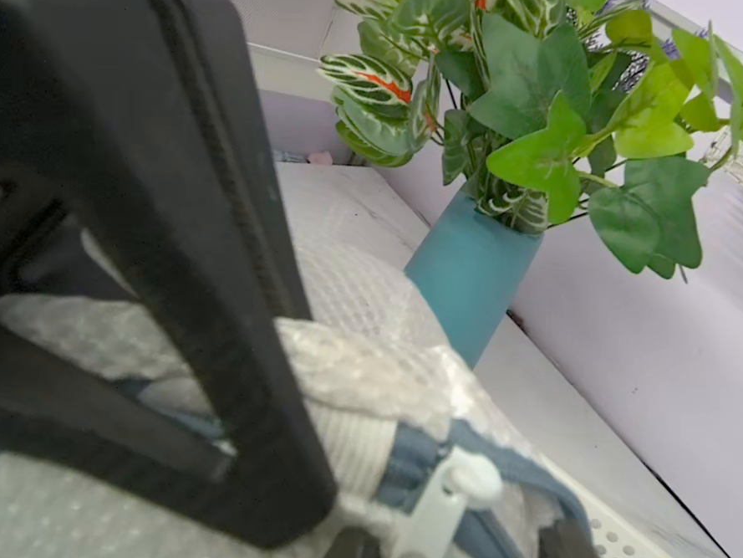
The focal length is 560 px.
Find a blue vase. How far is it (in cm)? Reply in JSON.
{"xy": [474, 256], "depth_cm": 40.2}
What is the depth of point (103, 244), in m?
0.07
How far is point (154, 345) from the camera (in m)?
0.09
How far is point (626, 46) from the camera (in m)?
0.36
